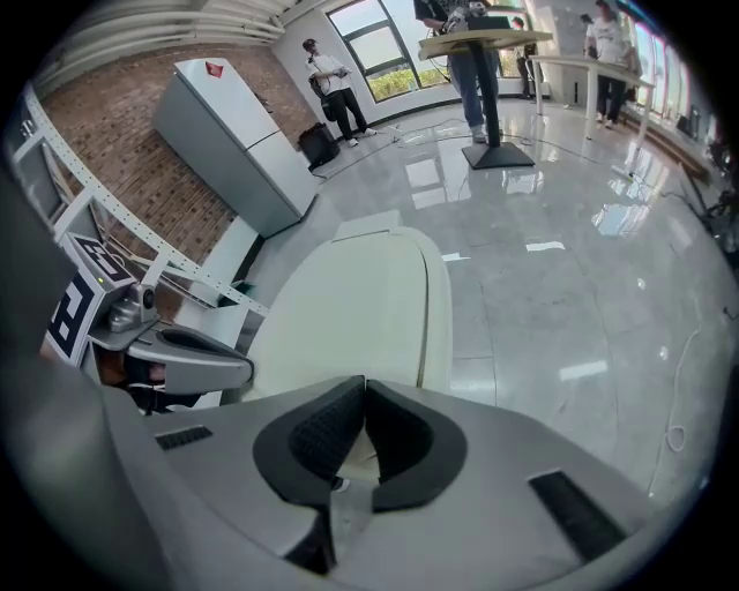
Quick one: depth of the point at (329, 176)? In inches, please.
Around 65.4 inches.

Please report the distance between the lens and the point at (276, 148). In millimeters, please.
Around 1020 millimeters.

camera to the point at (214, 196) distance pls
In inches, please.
Around 43.4 inches.

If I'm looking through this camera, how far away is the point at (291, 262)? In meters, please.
Around 1.107 meters.

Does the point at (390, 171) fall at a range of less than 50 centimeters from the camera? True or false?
False.

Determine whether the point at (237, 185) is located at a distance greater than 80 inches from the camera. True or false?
False.

